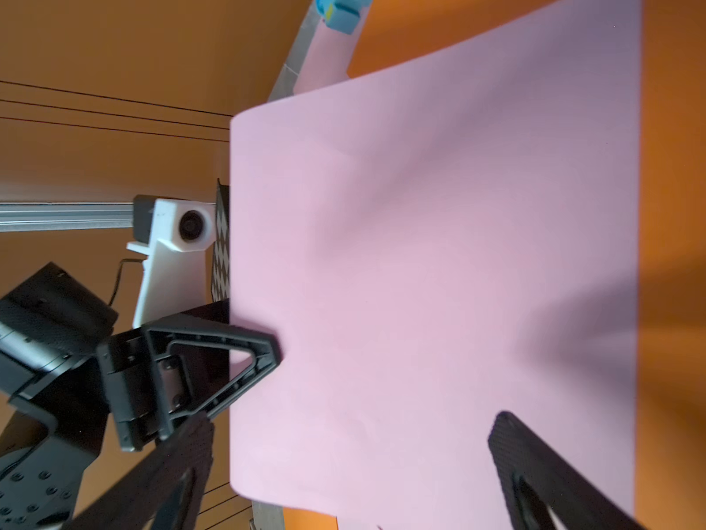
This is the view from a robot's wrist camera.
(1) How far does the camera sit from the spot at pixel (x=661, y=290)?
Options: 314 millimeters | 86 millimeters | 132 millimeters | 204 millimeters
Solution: 86 millimeters
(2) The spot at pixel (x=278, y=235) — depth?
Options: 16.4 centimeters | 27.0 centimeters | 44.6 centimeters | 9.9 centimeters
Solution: 16.4 centimeters
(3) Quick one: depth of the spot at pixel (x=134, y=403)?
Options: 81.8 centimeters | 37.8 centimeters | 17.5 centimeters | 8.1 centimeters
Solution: 17.5 centimeters
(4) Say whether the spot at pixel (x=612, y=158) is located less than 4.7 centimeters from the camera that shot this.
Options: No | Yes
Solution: No
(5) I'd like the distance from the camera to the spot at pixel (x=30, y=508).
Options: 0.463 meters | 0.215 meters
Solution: 0.215 meters
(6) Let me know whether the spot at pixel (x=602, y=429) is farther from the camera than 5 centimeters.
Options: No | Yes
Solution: Yes
